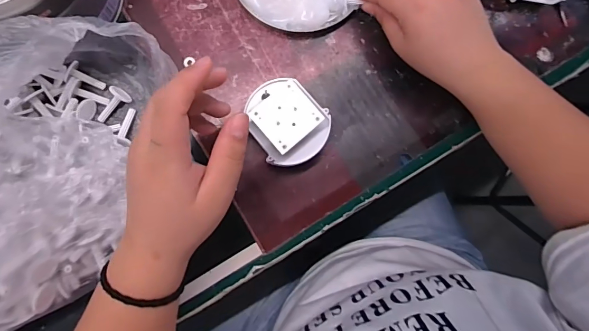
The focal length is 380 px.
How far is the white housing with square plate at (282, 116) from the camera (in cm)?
31.9
